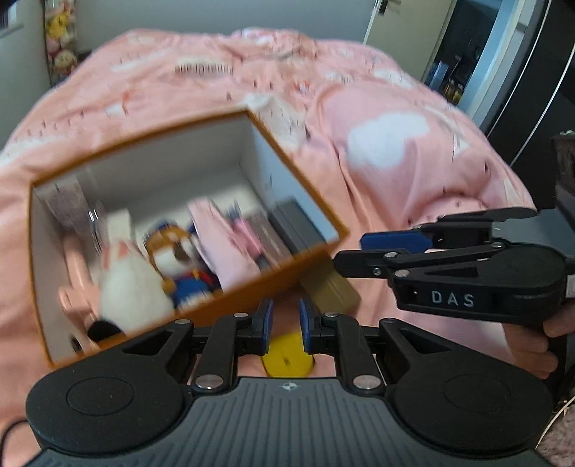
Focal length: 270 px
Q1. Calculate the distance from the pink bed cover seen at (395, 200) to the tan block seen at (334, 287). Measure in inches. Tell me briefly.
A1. 7.1 inches or so.

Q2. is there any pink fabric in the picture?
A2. yes, there's pink patterned fabric spread across the scene.

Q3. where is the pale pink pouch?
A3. it's in the open box, next to the plush toy with blue and red on it.

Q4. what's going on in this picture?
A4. a black robot gripper is in front of an open box of plush toys and other small items sitting on pink patterned bedding.

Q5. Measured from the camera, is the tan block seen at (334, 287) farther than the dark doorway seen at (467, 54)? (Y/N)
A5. N

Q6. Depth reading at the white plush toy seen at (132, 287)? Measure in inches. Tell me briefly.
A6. Its depth is about 8.5 inches.

